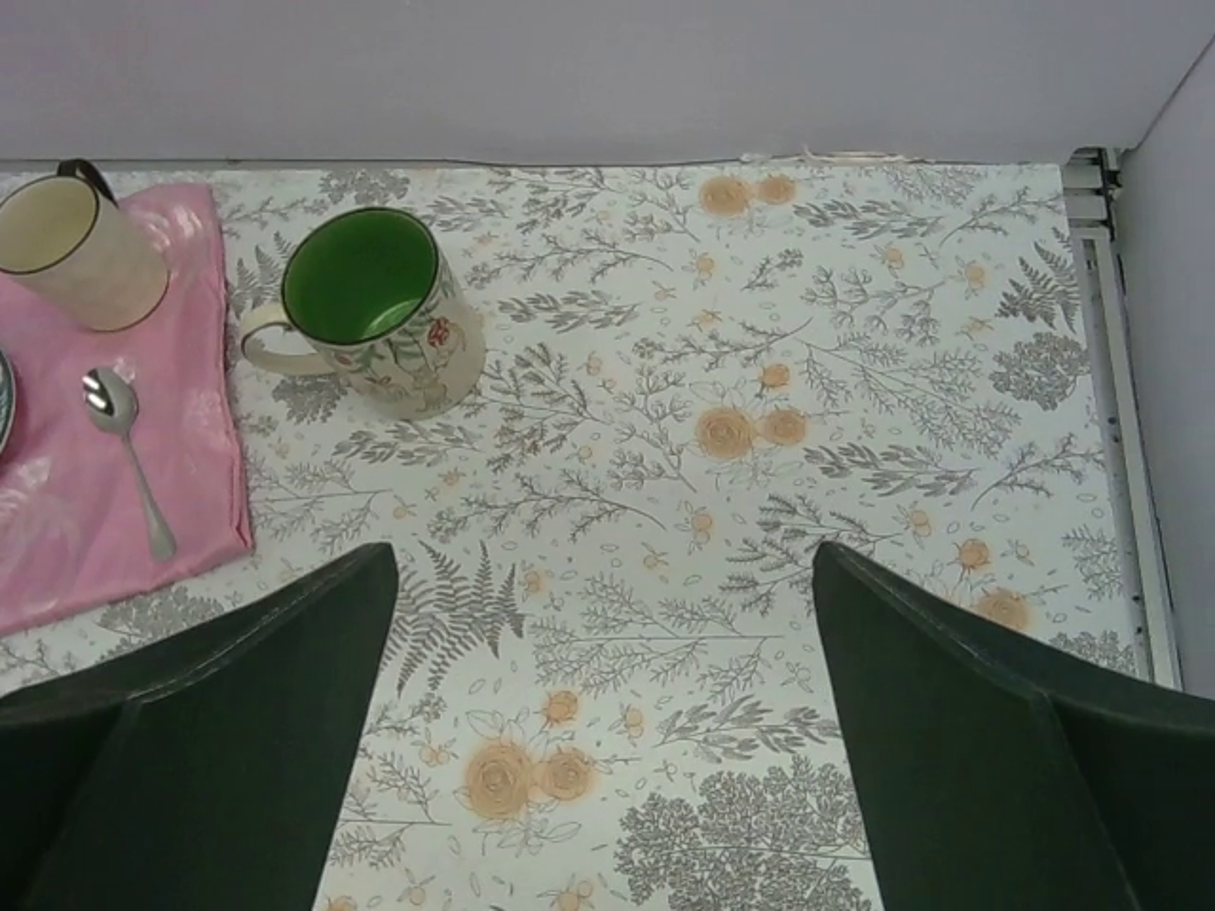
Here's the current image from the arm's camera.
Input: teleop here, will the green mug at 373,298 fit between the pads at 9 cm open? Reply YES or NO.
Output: NO
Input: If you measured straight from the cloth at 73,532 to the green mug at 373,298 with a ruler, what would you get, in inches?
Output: 11.0 in
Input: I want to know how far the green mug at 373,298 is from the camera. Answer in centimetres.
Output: 51.7 cm
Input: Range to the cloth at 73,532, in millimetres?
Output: 535 mm
